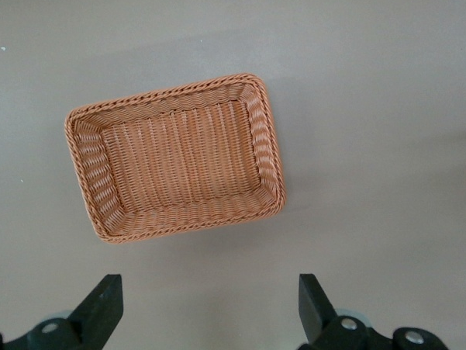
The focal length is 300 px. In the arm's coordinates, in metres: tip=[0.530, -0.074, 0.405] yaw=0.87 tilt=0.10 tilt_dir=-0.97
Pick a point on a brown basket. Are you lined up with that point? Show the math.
Brown basket: at (182, 159)
Where the gripper would land: (231, 159)
Offset right in the picture ≈ -0.091 m
Offset up in the picture ≈ 0.001 m
Picture right, in the arm's axes = (cos(yaw), sin(yaw)) = (cos(0.87), sin(0.87)) = (0.645, 0.764)
Picture up, in the arm's axes = (-sin(yaw), cos(yaw)) = (-0.764, 0.645)
Move = offset right · picture right + offset up · picture up = -0.091 · (0.645, 0.764) + 0.001 · (-0.764, 0.645) = (-0.059, -0.069) m
Target = tip + move = (0.530, -0.074) + (-0.059, -0.069) = (0.471, -0.143) m
Distance to move = √((-0.059)² + (-0.069)²) = 0.091 m
Lined up (within 0.02 m)? 0.091 ≥ 0.02, so no
